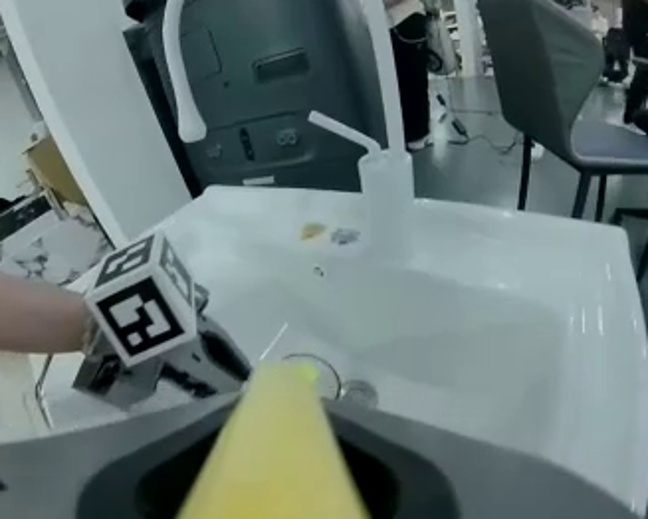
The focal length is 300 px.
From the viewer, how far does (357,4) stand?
0.595 meters

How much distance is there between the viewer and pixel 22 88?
1354mm

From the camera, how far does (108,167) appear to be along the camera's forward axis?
0.614 m

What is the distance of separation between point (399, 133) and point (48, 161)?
5.686 feet

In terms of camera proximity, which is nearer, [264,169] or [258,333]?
[258,333]

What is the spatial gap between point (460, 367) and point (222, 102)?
2.369 feet

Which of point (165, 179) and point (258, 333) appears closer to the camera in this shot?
point (258, 333)

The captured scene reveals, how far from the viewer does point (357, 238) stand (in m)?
0.395

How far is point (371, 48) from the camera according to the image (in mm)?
670

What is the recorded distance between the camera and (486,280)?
0.957 ft

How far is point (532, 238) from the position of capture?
302mm

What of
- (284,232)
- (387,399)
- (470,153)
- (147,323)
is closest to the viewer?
(147,323)

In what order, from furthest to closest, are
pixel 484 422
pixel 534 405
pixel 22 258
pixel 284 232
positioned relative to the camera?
pixel 22 258 → pixel 284 232 → pixel 484 422 → pixel 534 405

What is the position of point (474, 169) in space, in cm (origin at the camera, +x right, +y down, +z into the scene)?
(98.2, -57.1, 182.1)

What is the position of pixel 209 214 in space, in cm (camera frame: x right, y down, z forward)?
(-22.6, -8.8, 55.6)

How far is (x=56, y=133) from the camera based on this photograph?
56.0cm

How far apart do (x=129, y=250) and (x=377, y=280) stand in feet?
0.889

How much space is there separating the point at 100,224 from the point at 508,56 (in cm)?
132.6

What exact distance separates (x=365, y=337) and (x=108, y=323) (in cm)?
32.3

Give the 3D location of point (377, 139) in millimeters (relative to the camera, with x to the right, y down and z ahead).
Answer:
(136, -294, 709)

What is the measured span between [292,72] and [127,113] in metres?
0.441

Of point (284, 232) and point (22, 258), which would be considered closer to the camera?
point (284, 232)

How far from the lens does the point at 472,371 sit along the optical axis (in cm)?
32.9
